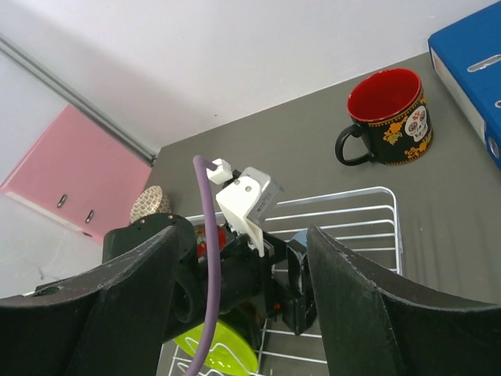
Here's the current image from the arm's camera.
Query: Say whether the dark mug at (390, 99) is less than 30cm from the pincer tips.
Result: no
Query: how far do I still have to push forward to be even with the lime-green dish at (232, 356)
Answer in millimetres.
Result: That'd be 13mm.
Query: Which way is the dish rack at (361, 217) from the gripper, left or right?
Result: Confirmed: right.
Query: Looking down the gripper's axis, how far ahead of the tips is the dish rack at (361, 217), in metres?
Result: I'd say 0.197m.
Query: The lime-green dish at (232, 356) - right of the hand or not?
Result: no
